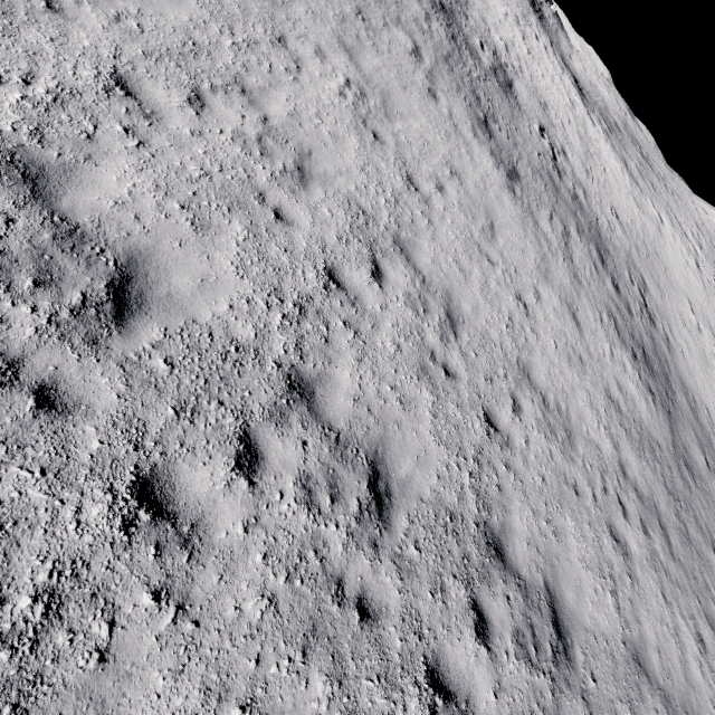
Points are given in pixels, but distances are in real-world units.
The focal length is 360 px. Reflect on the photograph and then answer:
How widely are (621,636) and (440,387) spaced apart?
230 inches

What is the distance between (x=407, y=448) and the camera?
5645 mm

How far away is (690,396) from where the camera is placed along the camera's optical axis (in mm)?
15156

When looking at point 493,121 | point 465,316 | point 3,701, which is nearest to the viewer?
point 3,701

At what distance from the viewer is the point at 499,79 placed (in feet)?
50.1

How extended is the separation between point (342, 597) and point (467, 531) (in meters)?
2.43

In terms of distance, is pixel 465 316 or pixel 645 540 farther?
pixel 645 540

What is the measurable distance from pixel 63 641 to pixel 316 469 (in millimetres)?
2697

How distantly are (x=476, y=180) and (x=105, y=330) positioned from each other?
10.4m

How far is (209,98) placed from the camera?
20.0 ft

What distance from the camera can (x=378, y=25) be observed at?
1052cm

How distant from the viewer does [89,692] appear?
2842mm

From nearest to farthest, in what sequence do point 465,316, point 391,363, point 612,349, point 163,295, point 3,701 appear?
1. point 3,701
2. point 163,295
3. point 391,363
4. point 465,316
5. point 612,349

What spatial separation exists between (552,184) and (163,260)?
15.2 metres

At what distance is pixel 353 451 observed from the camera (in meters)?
5.10

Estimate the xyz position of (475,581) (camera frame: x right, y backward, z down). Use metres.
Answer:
(1.77, -5.36, 3.36)

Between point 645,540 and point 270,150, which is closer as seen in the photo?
point 270,150

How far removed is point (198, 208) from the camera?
17.1ft

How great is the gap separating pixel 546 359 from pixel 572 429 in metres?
1.83

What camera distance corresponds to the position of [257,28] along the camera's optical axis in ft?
24.5

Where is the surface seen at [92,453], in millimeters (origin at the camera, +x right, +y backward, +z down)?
(-2572, -3465, 926)

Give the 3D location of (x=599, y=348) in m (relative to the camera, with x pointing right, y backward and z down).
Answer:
(7.66, -11.33, -0.30)
